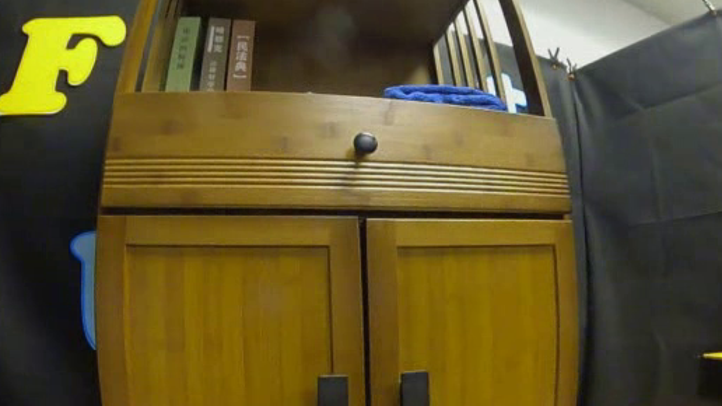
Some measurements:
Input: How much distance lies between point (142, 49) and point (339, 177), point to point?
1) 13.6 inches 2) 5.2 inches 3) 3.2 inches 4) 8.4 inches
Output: 1) 13.6 inches
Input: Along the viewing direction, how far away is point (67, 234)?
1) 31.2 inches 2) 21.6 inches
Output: 1) 31.2 inches
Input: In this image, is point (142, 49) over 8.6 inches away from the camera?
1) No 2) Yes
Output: 2) Yes
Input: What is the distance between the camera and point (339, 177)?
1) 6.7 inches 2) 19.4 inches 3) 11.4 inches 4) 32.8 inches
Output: 2) 19.4 inches
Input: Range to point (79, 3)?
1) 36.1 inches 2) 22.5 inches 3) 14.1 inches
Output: 1) 36.1 inches
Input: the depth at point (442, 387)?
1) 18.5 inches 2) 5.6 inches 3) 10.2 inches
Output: 1) 18.5 inches
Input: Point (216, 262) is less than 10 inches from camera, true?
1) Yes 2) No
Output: 2) No
